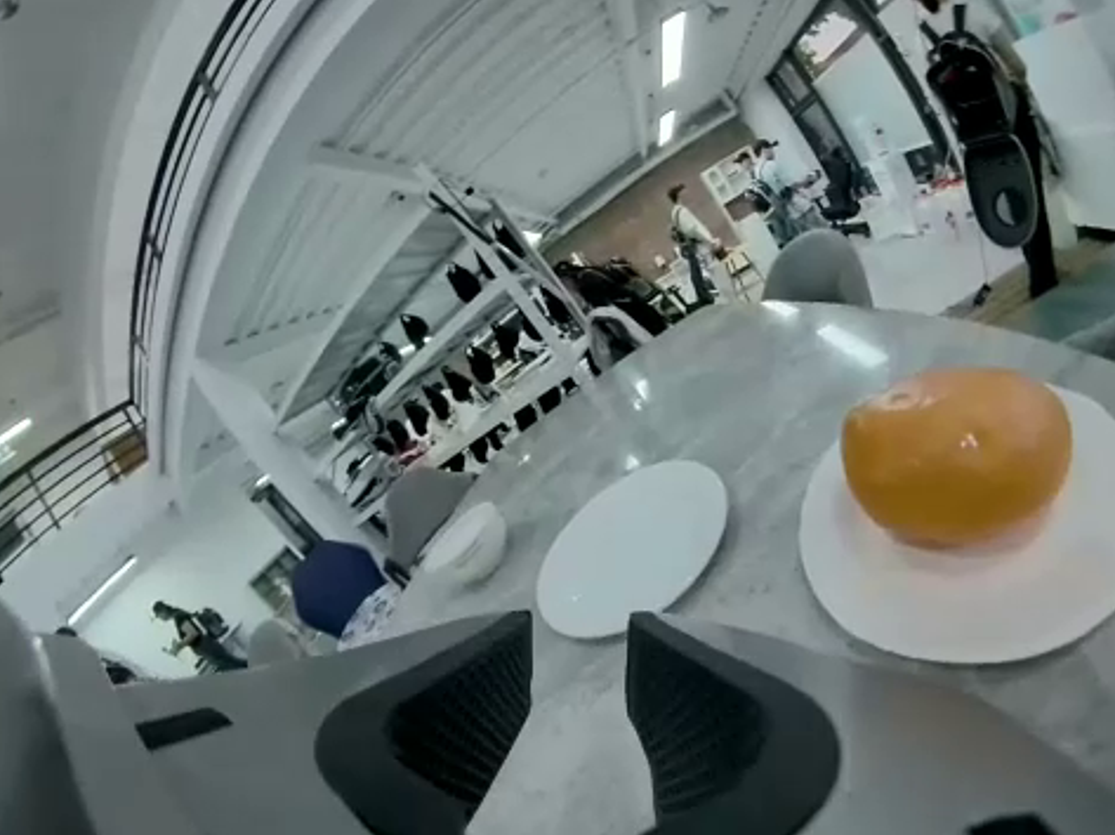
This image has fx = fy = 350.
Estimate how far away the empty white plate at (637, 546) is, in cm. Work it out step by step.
True size ≈ 15.2 cm
Edges: (552, 630), (712, 470)
Apparent size = √((712 - 552)² + (630 - 470)²) = 226 px
Distance from the camera = focal length · true size / apparent size = 350 · 15.2 / 226 = 23.5 cm
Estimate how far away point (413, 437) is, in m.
2.462
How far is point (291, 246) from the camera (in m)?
2.003
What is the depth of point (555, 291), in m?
1.692
